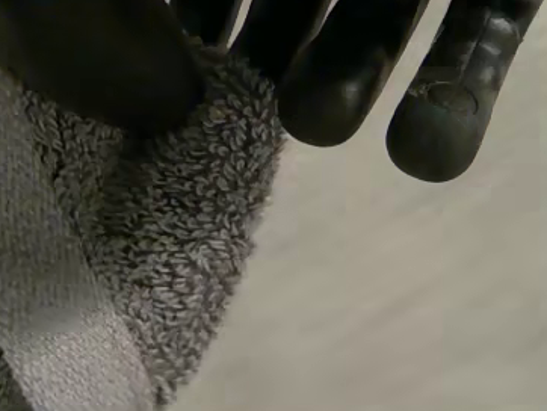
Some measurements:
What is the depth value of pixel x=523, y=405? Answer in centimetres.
52.1
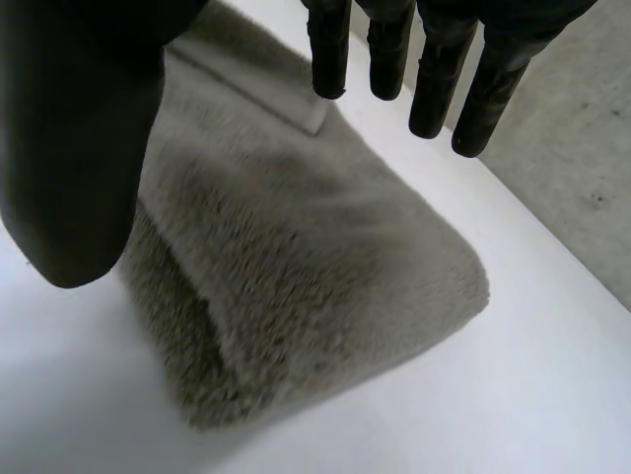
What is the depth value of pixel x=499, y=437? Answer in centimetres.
25.4
